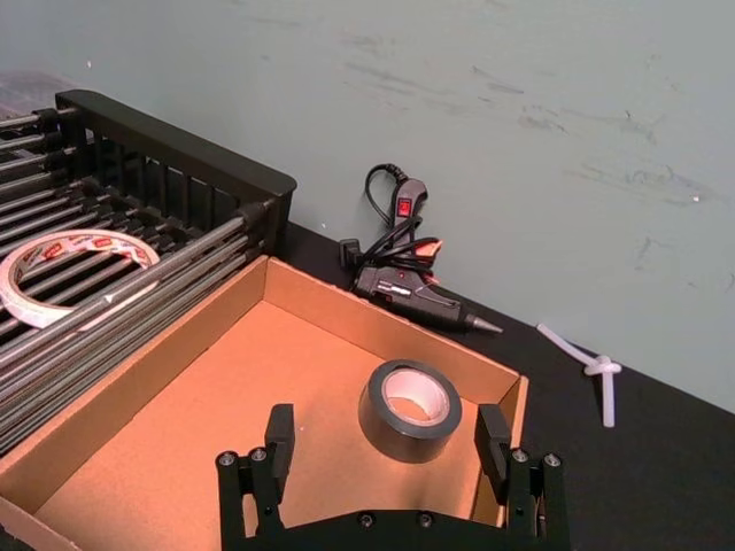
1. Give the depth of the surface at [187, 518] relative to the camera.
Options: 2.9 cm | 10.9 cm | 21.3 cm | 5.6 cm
21.3 cm
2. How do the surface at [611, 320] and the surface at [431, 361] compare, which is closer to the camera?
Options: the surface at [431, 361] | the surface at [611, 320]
the surface at [431, 361]
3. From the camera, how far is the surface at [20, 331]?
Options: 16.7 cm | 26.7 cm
26.7 cm
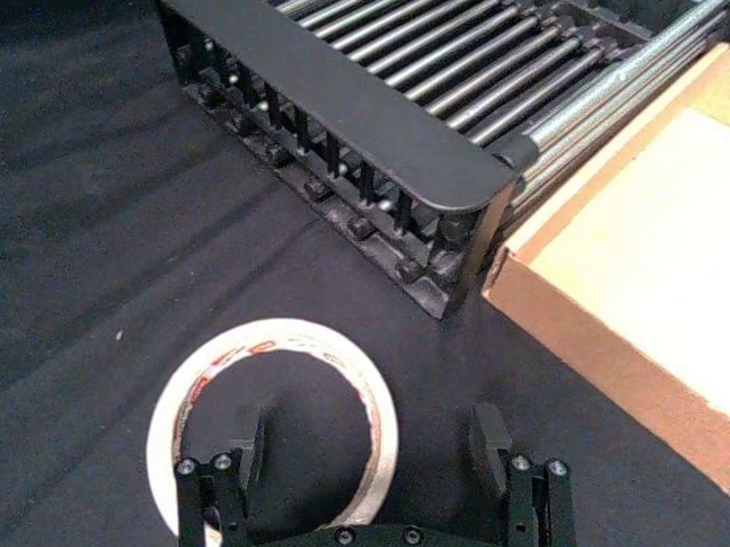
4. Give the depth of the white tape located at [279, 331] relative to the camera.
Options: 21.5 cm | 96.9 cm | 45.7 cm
21.5 cm
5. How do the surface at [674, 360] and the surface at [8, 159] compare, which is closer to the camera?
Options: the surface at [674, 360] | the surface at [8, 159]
the surface at [674, 360]
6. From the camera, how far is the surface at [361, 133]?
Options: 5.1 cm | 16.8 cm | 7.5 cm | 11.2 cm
16.8 cm
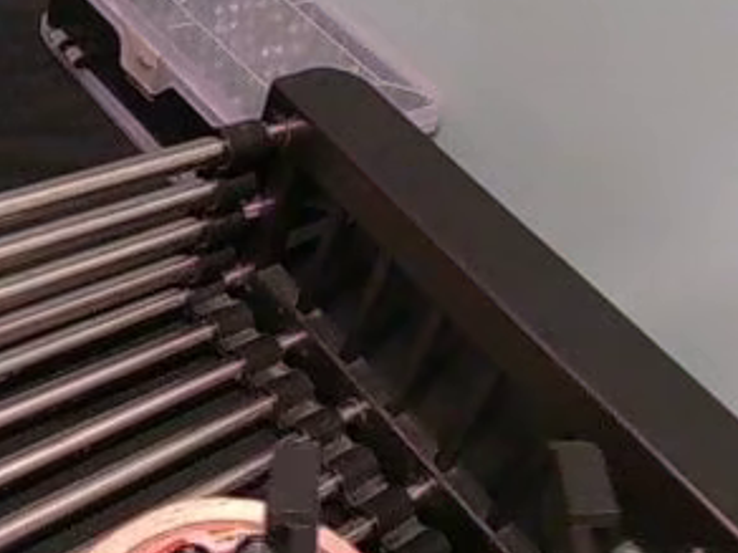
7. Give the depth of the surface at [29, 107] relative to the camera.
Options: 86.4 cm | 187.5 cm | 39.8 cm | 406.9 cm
39.8 cm
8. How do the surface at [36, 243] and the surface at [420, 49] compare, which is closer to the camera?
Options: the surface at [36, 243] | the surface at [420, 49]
the surface at [36, 243]
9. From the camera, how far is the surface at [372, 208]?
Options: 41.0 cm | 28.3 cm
28.3 cm
